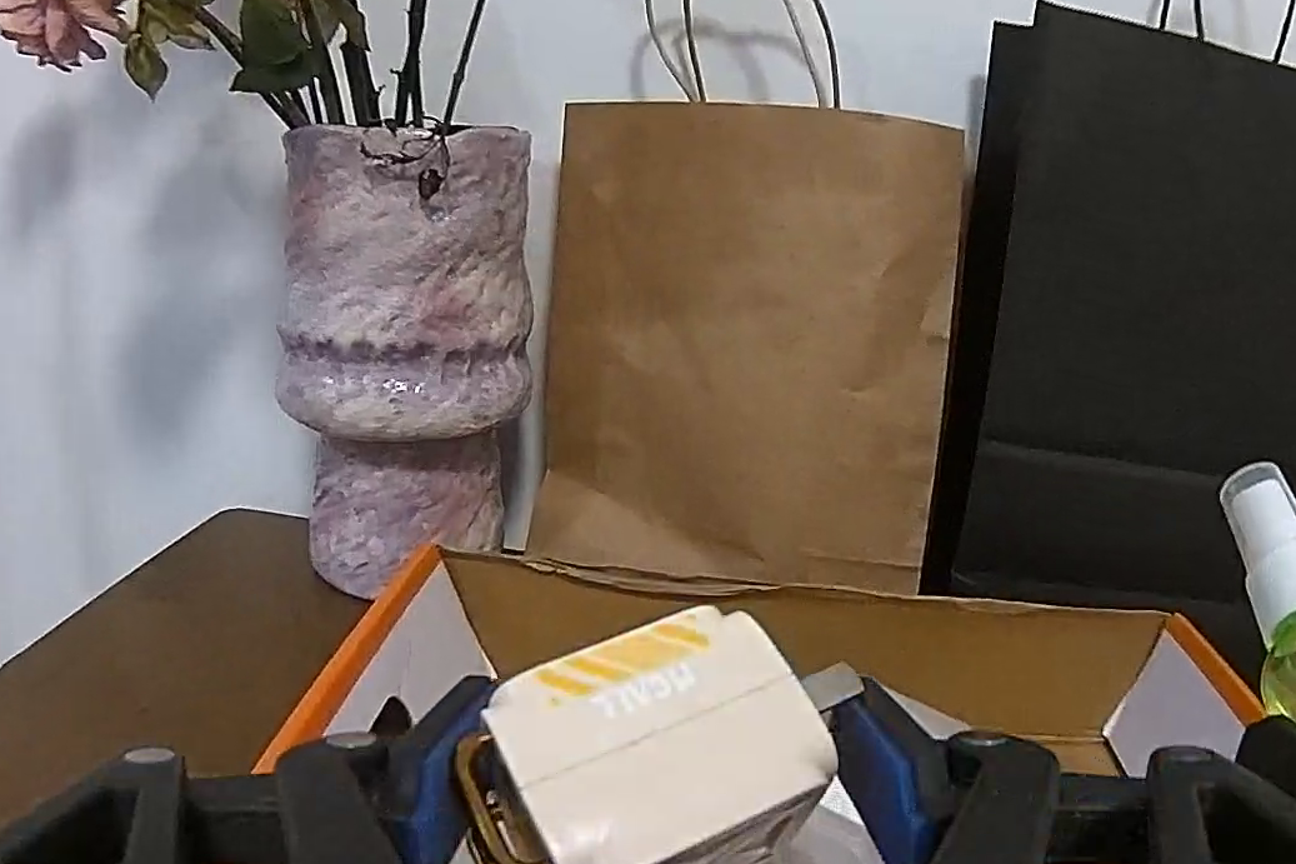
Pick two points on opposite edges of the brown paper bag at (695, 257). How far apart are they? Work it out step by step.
Real size ≈ 20.2 cm
Opposite edges: (556, 246), (954, 279)
Size in the image = √((954 − 556)² + (279 − 246)²) = 399 px
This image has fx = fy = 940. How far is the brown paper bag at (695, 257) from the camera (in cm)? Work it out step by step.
Depth = focal length × real size / size in the image = 940 × 20.2 / 399 = 47.6 cm
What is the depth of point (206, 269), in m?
0.548
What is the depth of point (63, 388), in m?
0.593
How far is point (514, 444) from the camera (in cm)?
53.3
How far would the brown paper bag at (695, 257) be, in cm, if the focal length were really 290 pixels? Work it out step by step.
Depth = focal length × real size / size in the image = 290 × 20.2 / 399 = 14.7 cm
